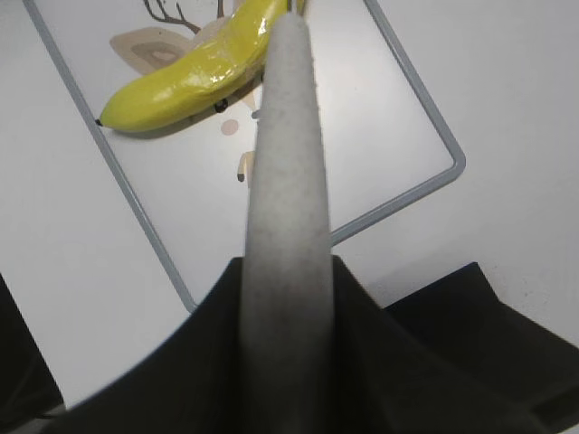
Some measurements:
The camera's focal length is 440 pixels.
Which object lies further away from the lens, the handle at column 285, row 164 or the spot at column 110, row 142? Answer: The spot at column 110, row 142
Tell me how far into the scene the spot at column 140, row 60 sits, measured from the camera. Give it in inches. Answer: 12.6 inches
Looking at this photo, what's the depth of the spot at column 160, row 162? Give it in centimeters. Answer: 32.1 centimeters
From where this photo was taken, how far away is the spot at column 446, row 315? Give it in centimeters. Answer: 29.0 centimeters
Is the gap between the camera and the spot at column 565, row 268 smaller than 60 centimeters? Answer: Yes
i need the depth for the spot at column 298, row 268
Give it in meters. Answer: 0.085 meters
